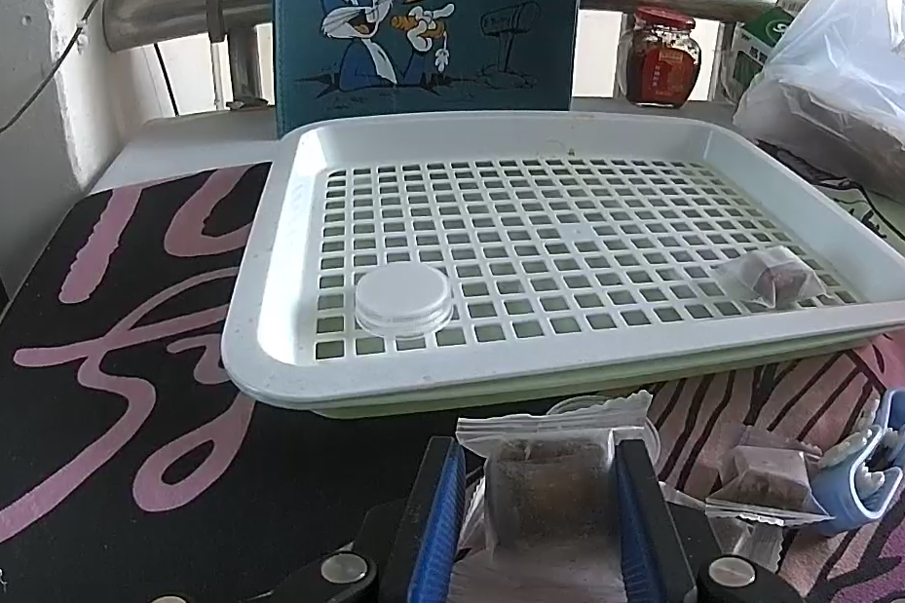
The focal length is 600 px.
If the blue clip is to end up where the brown cube @ <550, 515> is now, must it go left or right in the camera view?
left
A cursor meant for the white round lid was placed on the brown cube @ <550, 515> by mistake. Which direction, as seen in this photo, corrects it: left or right?
left
Moving sideways, through which edge could the blue clip leave the frame only after the longer trip: right or left?
left
A laser rangefinder at the camera fires one pulse that strikes both the brown cube @ <550, 515> and the white round lid. Does the reflection off the brown cube @ <550, 515> come back earlier?
yes
If a printer prints this photo starting from its top edge, which of the white round lid or the red-lidded jar gets printed first?
the red-lidded jar
Suppose someone rolled the white round lid directly at the red-lidded jar. Would it head toward the left or right of the photo?
right
